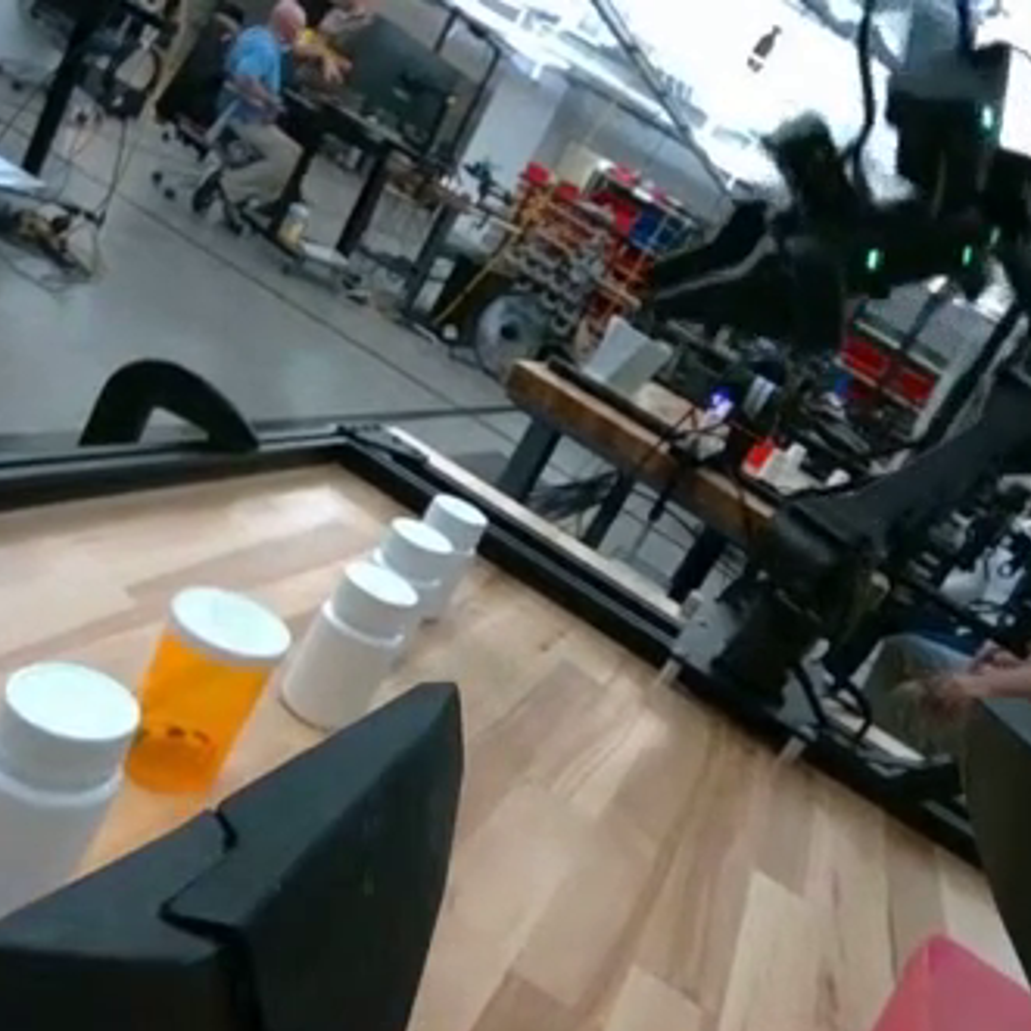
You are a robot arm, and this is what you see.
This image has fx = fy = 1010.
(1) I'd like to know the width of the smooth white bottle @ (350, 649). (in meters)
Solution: about 0.04 m
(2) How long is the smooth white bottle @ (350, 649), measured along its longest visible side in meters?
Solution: about 0.08 m
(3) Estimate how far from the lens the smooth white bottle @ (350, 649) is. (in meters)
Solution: about 0.45 m
